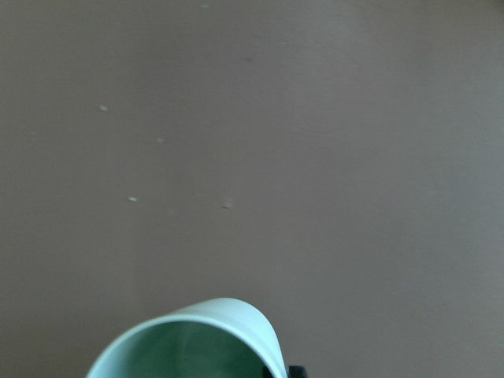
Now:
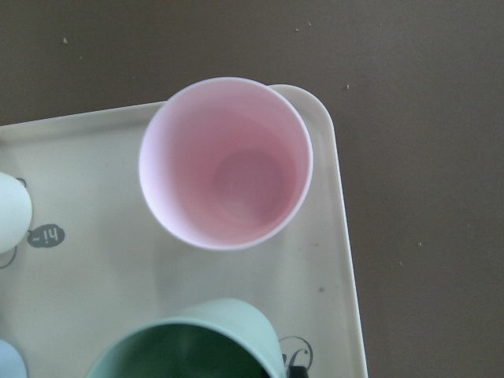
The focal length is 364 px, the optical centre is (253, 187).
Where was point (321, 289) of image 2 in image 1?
out of view
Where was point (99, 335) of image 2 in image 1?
out of view
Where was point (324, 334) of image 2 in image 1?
out of view
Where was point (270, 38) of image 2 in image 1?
out of view
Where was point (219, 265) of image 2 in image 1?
out of view
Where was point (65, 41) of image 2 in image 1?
out of view
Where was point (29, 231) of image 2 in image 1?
out of view
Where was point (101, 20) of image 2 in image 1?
out of view
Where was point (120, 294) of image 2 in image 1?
out of view
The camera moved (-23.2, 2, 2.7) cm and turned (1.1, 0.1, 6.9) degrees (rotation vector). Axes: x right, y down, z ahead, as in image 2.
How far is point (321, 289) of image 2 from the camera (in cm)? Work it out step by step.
In image 1: out of view, so can't triangulate
Estimated depth ≈ 22.6 cm
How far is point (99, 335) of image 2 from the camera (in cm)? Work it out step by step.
In image 1: out of view, so can't triangulate
Estimated depth ≈ 24.0 cm
